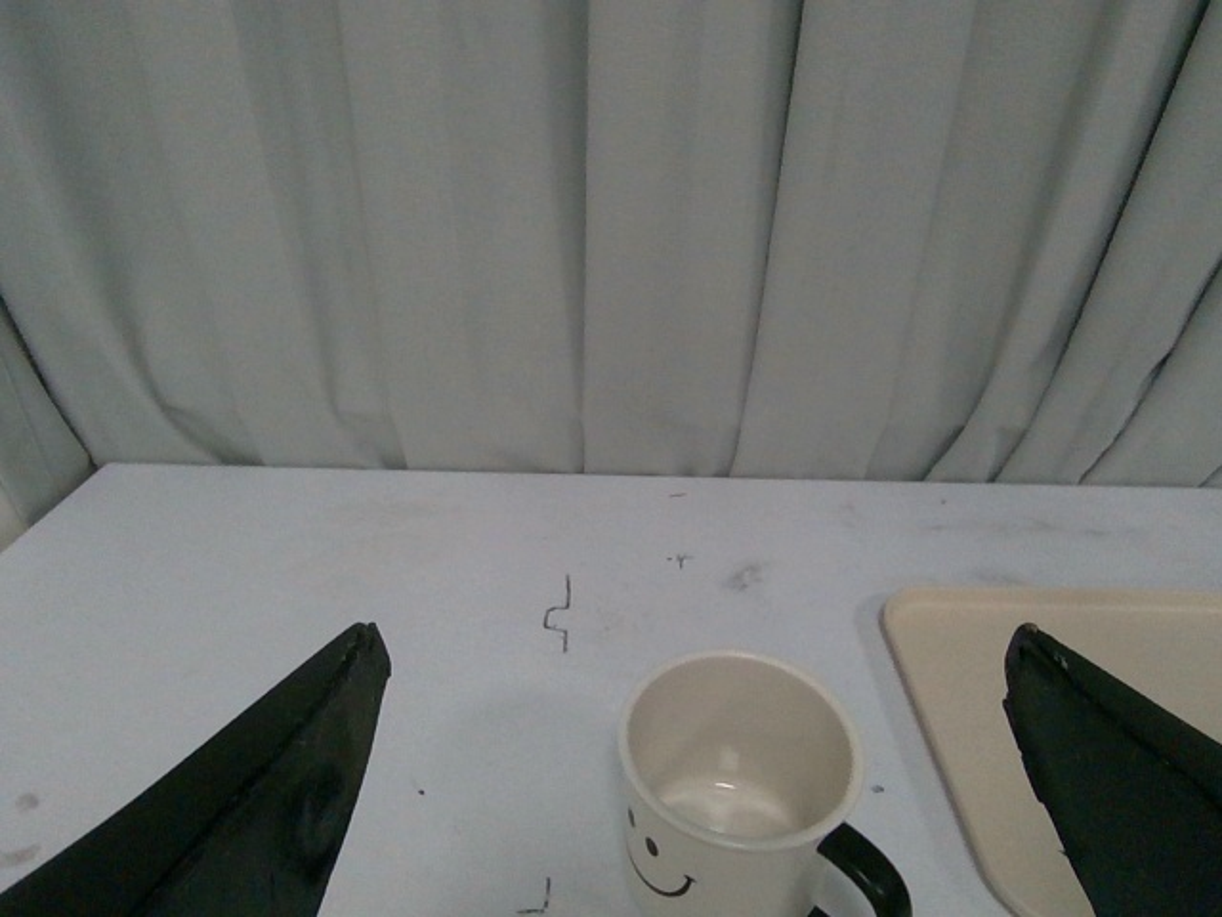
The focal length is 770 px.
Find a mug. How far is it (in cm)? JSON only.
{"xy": [736, 789], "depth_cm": 37.8}
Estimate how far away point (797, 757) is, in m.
0.343
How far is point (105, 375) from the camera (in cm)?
56.7
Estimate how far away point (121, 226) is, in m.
0.504
